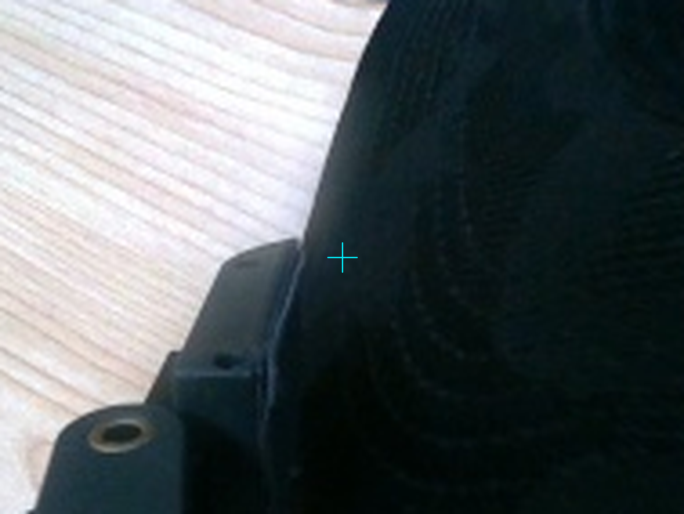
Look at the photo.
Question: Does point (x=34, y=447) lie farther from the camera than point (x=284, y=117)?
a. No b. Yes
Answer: a.

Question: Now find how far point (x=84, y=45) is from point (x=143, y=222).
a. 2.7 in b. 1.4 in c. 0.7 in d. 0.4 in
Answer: a.

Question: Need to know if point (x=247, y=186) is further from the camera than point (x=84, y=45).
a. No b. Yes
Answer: a.

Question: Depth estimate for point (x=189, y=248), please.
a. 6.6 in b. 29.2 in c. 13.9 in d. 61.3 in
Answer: a.

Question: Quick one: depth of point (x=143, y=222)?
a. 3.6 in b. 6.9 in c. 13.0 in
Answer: b.

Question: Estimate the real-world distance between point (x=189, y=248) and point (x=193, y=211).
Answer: 0.4 in

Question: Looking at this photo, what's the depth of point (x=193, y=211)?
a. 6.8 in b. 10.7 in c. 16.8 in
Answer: a.

